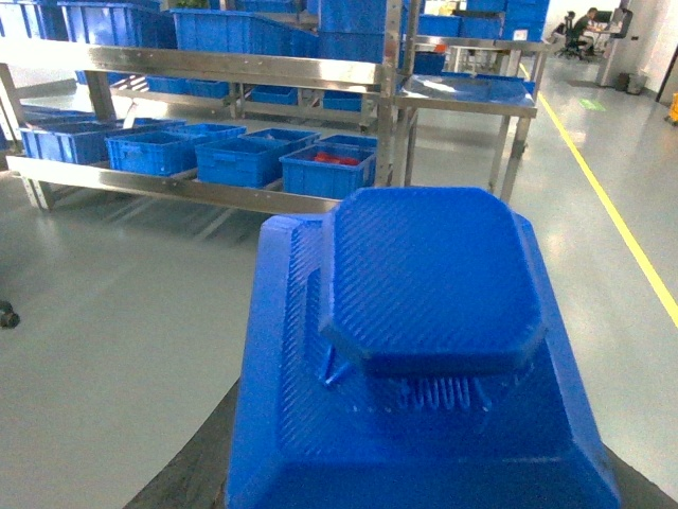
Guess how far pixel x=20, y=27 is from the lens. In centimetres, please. 181.8
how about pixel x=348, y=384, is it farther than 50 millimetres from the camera yes
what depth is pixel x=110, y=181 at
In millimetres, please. 2032
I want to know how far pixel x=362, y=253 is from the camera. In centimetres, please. 6.5
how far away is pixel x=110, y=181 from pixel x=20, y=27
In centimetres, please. 70.0
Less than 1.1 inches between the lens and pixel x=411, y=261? no
